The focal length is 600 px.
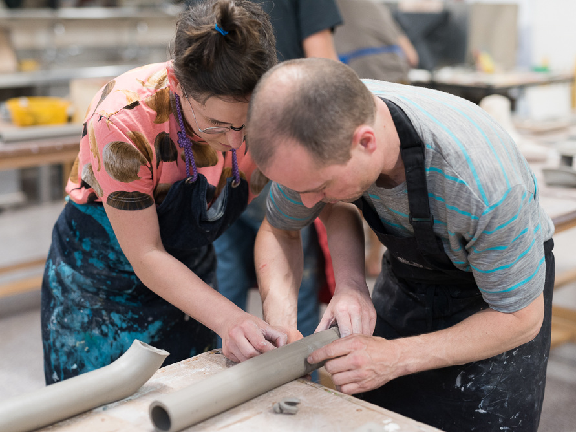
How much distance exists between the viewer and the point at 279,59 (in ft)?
6.39

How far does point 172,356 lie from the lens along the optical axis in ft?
4.98

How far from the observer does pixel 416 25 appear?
18.4 feet

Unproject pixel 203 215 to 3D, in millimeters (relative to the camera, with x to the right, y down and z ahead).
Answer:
(-193, -2, 1361)

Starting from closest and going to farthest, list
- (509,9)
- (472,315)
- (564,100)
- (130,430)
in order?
(130,430) → (472,315) → (564,100) → (509,9)

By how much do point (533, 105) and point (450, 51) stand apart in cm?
279

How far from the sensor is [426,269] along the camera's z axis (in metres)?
1.28

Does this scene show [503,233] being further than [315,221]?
No

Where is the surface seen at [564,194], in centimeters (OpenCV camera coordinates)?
(94, -7, 205)

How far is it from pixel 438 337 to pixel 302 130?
1.58 ft

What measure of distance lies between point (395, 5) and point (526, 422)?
16.6 ft

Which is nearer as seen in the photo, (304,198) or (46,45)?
(304,198)

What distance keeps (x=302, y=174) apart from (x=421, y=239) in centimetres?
30

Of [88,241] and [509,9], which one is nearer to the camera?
[88,241]

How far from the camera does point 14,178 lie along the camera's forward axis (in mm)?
4562

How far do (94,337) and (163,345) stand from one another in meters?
0.17

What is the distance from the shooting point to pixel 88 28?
18.0ft

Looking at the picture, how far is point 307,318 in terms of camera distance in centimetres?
207

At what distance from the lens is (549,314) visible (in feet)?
4.43

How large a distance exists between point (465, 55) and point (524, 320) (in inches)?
211

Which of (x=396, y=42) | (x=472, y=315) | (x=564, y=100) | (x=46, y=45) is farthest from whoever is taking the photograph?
(x=46, y=45)

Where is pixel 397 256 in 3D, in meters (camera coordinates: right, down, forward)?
(0.24, 0.09, 1.29)

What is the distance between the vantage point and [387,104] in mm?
1050
